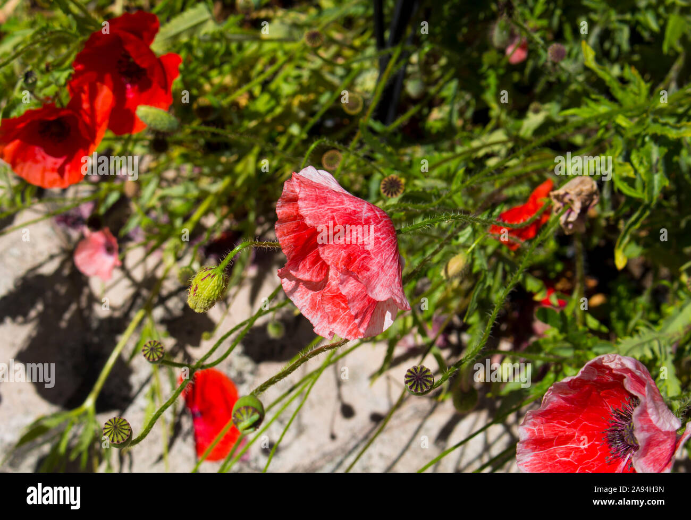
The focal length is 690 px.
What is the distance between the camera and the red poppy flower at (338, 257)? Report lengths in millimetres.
231
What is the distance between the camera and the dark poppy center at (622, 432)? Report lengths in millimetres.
274
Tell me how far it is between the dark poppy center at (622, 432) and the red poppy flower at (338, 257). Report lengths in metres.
0.140
